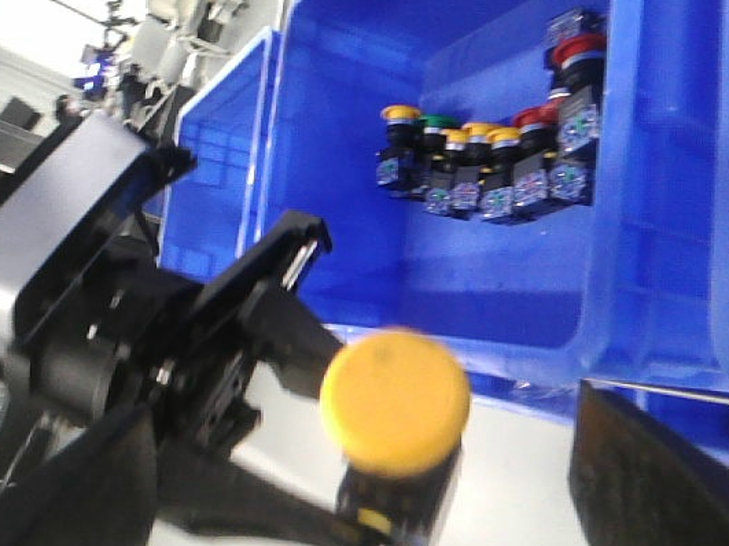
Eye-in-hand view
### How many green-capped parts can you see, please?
There is one green-capped part.

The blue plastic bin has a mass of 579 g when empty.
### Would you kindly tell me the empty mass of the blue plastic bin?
579 g

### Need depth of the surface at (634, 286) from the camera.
Roughly 27.2 cm from the viewpoint.

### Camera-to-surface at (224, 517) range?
The camera is 20.1 cm from the surface at (224, 517).

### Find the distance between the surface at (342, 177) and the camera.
Maybe 67.6 cm.

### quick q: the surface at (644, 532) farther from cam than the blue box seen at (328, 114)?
no

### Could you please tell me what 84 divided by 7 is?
84 divided by 7 is 12.

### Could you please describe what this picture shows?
A black robotic gripper is holding a yellow-topped object in front of blue plastic bins, one of which contains a row of small black parts with red, yellow, orange and green caps.

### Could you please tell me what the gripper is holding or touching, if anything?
It is holding a dark object with a round yellow-orange top.

